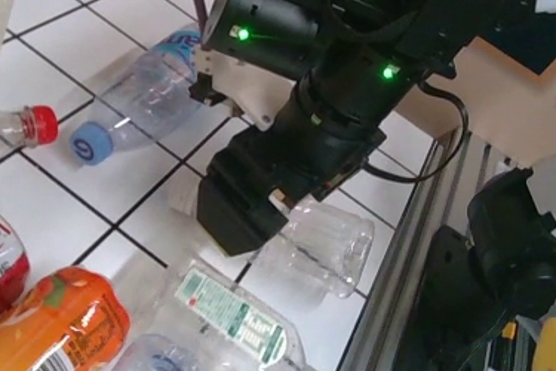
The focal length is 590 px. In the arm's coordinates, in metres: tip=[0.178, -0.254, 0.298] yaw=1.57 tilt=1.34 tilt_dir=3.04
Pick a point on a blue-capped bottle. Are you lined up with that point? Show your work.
Blue-capped bottle: pixel (138, 91)
Spot straight below the gripper: below the picture
Error right in the picture ~ 0.001 m
Error up in the picture ~ 0.337 m
Picture right, in the arm's axes = (cos(yaw), sin(yaw)) = (cos(1.57), sin(1.57)) = (0.001, 1.000)
Picture up, in the arm's axes = (-sin(yaw), cos(yaw)) = (-1.000, 0.001)
Move = error right * picture right + error up * picture up = 0.001 * (0.001, 1.000) + 0.337 * (-1.000, 0.001) = (-0.337, 0.001) m
Target = tip + move = (0.178, -0.254) + (-0.337, 0.001) = (-0.159, -0.253) m
Distance to move = sqrt((-0.337)**2 + 0.001**2) = 0.337 m
Lined up (within 0.02 m)? 0.337 >= 0.02, so no
